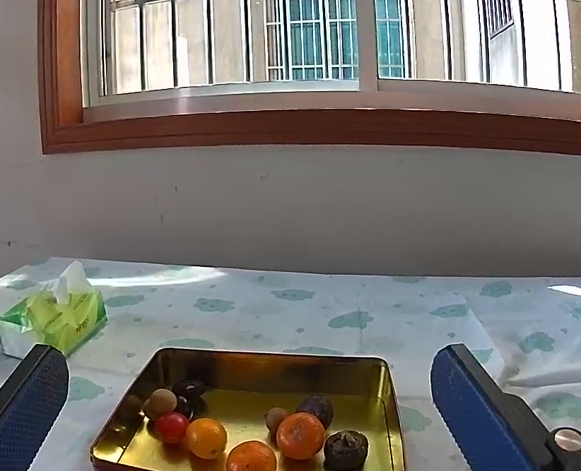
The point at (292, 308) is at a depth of 0.637 metres.
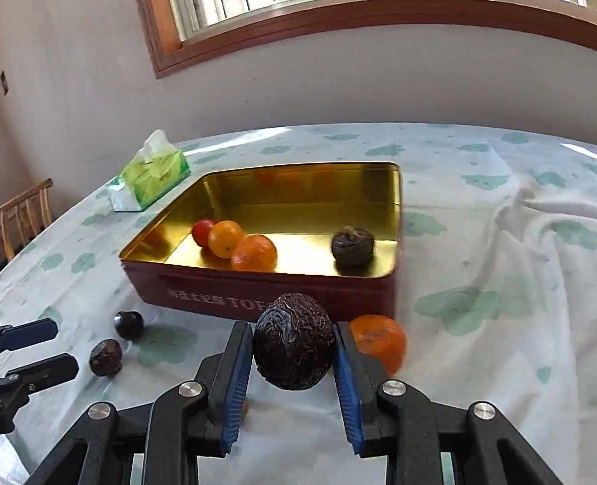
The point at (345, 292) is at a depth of 0.178 metres.
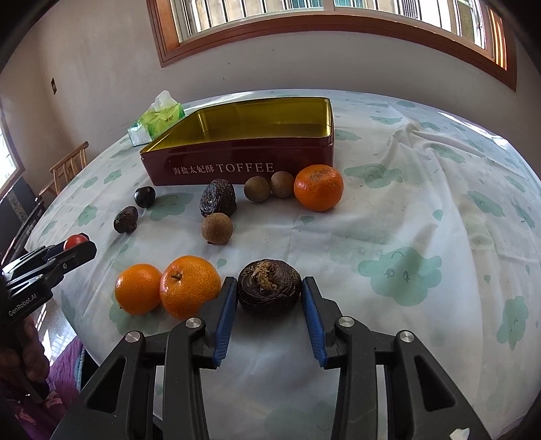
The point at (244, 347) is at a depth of 0.106 metres.
